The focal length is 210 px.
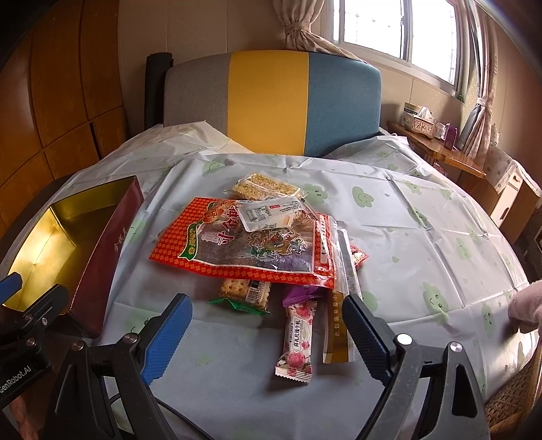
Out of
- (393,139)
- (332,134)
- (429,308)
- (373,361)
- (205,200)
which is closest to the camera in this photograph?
(373,361)

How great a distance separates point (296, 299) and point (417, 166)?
0.678 m

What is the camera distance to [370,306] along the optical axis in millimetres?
203

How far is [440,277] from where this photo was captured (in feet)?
0.738

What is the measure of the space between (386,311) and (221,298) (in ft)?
0.597

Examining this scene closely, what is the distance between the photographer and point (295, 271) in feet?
0.640

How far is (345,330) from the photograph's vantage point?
0.542ft

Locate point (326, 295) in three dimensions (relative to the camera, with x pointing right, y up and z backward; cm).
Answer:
(6.2, -6.1, -20.1)

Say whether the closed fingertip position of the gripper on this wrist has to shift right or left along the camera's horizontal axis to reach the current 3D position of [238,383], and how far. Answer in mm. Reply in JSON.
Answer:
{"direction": "left", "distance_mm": 25}

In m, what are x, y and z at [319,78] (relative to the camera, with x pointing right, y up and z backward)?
(0.248, 0.738, -0.740)

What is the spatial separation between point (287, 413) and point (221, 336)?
95mm

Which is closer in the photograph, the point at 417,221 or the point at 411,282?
the point at 411,282

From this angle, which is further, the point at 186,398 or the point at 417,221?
the point at 417,221

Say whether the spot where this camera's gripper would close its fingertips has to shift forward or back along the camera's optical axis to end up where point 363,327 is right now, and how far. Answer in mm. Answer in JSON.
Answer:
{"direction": "back", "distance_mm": 49}

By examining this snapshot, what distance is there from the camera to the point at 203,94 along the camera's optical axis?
828 millimetres

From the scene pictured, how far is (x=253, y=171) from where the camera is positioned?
16.18 inches

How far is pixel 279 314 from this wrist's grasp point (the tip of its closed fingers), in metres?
0.080

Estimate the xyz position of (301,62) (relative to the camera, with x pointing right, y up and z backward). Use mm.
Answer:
(164, 815, -711)

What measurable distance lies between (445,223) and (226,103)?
3.245 ft

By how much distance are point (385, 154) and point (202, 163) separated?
0.716m

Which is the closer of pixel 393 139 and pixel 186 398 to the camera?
pixel 186 398

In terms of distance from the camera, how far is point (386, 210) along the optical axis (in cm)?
33.9

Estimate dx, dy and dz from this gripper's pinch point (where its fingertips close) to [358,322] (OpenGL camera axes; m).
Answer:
(0.043, -0.004, 0.043)

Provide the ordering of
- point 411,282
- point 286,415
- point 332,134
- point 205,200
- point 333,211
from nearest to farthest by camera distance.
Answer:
point 286,415 → point 411,282 → point 205,200 → point 333,211 → point 332,134

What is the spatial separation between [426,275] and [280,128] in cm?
88.5

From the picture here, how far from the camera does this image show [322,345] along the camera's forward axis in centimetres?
17.3

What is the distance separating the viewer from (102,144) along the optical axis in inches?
36.82
